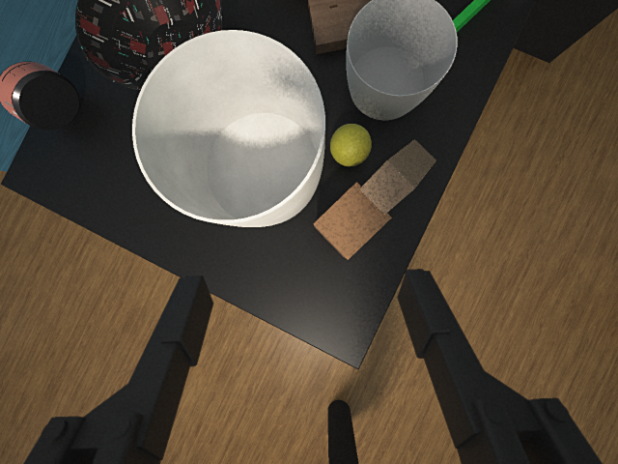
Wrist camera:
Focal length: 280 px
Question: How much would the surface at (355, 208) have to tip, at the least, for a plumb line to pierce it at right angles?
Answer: 0 deg

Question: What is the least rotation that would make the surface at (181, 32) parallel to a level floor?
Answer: 0 deg

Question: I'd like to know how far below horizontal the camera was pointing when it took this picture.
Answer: 86 deg

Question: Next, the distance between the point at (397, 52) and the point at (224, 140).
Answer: 0.29 m

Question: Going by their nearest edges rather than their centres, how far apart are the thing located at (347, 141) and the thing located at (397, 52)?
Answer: 0.03 m

